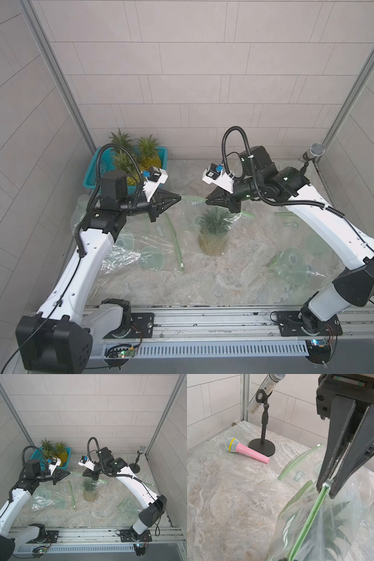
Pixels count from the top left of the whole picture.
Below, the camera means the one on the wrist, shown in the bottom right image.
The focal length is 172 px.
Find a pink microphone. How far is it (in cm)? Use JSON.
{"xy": [246, 451], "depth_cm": 65.7}
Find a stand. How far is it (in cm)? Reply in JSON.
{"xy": [264, 394], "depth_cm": 59.6}
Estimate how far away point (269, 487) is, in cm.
57.8
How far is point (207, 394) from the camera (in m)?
0.63
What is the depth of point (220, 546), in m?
0.41
